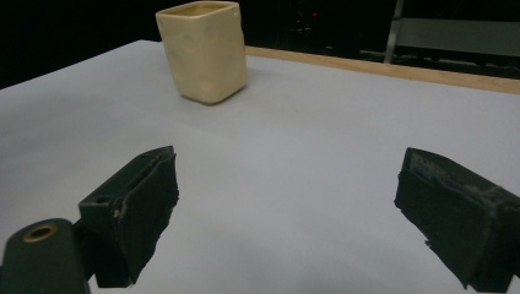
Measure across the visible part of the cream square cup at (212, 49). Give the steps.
Actual size ≈ 9.7 cm
Edges: (168, 59), (242, 44)
Apparent size = √((242 − 168)² + (59 − 44)²) = 76 px
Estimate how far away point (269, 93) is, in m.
0.370
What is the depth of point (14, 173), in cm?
27.8
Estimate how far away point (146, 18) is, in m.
0.983
